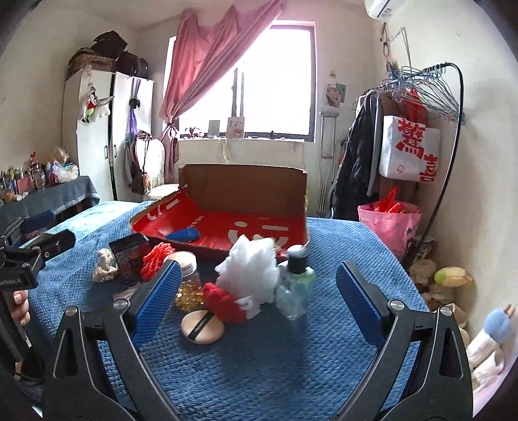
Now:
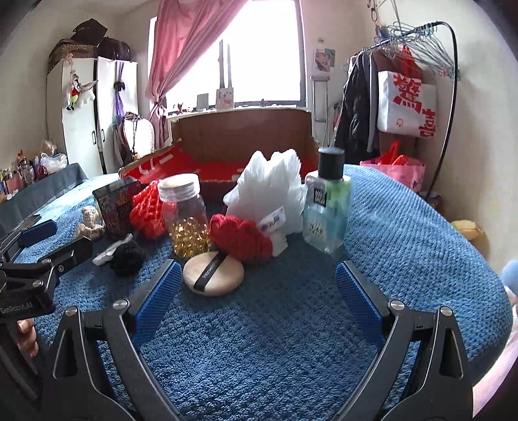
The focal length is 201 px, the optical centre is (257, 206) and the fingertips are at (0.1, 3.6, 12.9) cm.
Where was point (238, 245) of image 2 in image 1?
[221, 311]
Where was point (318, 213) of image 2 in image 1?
[285, 292]
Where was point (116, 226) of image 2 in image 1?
[129, 273]
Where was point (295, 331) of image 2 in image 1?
[250, 374]
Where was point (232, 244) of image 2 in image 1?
[217, 309]
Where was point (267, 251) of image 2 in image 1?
[241, 318]
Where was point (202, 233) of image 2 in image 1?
[197, 294]
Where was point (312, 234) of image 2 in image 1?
[281, 305]
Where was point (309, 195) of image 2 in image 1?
[280, 279]
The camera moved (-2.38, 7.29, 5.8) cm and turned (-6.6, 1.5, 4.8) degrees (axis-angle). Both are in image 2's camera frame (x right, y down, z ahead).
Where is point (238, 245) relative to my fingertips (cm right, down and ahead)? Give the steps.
Match in image 1: (221, 311)
Lens distortion: too large to triangulate
Depth ≈ 17.8 cm
Right of the camera = (x − centre x) × depth / focal length = (238 − 257) × 17.8 / 201 = -1.7 cm
Down from the camera = (y − centre y) × depth / focal length = (245 − 206) × 17.8 / 201 = 3.5 cm
Offset = (right, down, depth) − fingertips = (-1.7, 3.5, 17.8) − (0.1, 3.6, 12.9) = (-1.8, -0.1, 4.9) cm
Between the fingers? no
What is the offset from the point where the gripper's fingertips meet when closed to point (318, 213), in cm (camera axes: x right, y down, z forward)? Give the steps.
Match in image 1: (285, 292)
Lens distortion: too large to triangulate
Depth ≈ 19.4 cm
Right of the camera ≈ 6.1 cm
Down from the camera ≈ 0.7 cm
Offset = (right, down, depth) − fingertips = (6.1, 0.7, 19.4) − (0.1, 3.6, 12.9) = (6.0, -2.9, 6.5) cm
Between the fingers? no
